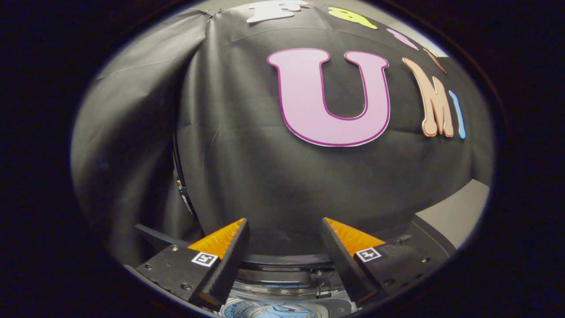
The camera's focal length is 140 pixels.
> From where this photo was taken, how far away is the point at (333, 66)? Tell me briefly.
That's 25.4 centimetres.
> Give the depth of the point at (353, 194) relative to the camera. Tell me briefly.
Maybe 30.2 centimetres.
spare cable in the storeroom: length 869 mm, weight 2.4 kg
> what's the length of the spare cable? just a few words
869 mm
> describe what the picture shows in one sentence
A fisheye view from a two-finger gripper facing a dark cloth backdrop with large colourful cut-out letters on it, including a U, an M and an I.
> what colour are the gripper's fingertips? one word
Orange
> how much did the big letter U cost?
Can't tell the price of the letter U from a photo.
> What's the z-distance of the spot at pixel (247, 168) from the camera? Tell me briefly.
32.1 centimetres or so.
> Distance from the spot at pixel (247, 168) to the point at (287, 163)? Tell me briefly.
That's roughly 9.2 centimetres.
